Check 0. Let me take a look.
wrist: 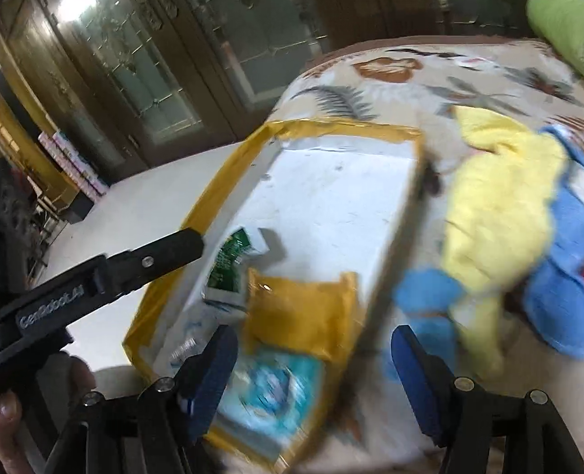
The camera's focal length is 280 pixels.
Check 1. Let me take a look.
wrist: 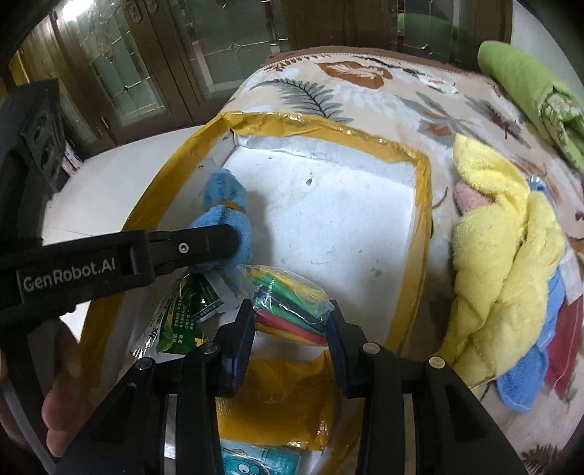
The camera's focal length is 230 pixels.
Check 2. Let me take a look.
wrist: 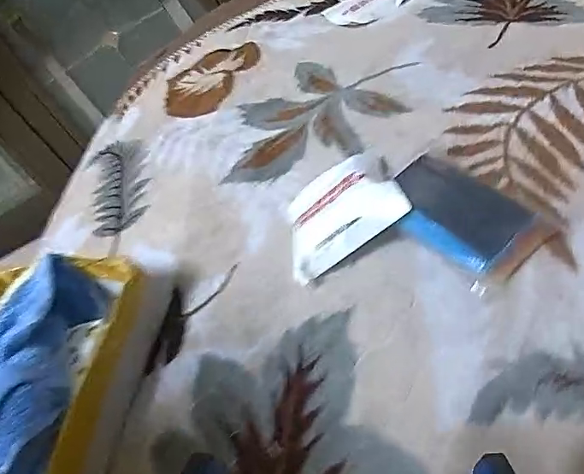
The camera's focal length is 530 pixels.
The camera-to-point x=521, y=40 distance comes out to 339 millimetres.
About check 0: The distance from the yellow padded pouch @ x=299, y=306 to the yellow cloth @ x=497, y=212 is 147 millimetres.
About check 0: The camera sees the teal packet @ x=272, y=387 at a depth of 162 millimetres.
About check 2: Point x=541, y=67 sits 307 millimetres from the camera.
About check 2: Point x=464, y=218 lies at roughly 232 millimetres from the camera.
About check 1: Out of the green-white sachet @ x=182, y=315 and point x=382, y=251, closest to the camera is the green-white sachet @ x=182, y=315.
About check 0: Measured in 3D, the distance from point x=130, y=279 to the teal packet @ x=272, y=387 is 113 millimetres.
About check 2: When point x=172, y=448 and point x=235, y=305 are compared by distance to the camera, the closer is point x=172, y=448.
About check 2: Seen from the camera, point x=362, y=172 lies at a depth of 287 millimetres.
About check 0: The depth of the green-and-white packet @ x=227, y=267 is 229 millimetres.
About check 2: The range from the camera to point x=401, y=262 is 261 millimetres.
